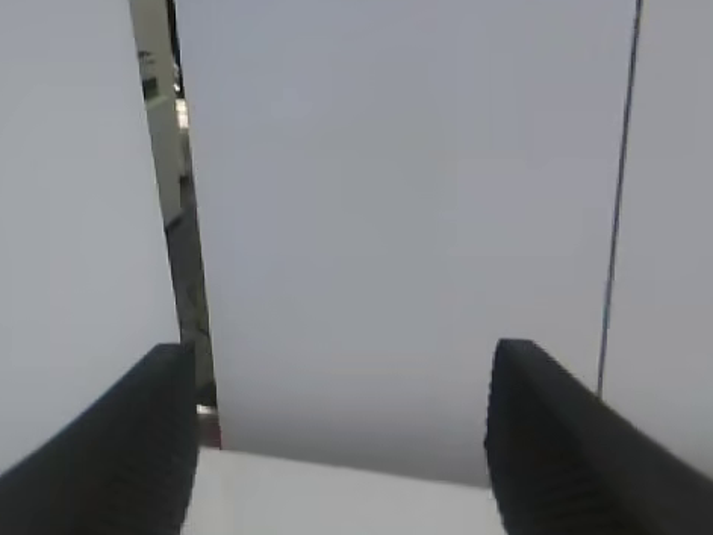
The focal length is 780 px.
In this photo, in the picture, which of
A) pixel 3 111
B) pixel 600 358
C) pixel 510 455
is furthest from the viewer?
pixel 600 358

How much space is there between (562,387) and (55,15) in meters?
0.570

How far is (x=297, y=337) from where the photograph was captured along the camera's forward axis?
803 mm

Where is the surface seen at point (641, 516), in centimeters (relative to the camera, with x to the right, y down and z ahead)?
(2.6, 2.3, 7.5)

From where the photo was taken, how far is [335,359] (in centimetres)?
80.2

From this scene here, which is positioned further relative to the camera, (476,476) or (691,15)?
(476,476)

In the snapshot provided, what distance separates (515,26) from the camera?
62.3 cm

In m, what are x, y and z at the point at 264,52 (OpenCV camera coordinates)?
(-0.082, -0.191, 0.685)

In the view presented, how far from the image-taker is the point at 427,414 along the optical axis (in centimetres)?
80.0

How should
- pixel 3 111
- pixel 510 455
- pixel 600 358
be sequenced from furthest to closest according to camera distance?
pixel 600 358 > pixel 3 111 > pixel 510 455

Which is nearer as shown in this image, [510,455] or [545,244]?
[510,455]

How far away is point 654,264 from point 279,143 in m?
0.349

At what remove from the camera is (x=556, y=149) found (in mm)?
657

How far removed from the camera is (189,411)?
0.117 m

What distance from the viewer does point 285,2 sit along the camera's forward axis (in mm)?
662

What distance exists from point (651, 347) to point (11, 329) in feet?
1.755

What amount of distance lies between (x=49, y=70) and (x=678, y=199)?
510 mm

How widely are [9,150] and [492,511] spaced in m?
0.496

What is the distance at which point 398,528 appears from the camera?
69.4 cm

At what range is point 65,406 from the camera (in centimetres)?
65.5

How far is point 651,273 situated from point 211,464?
446 mm

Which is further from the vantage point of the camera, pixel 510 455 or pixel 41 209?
pixel 41 209

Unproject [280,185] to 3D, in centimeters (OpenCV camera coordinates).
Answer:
(-7.2, -7.7, 73.5)
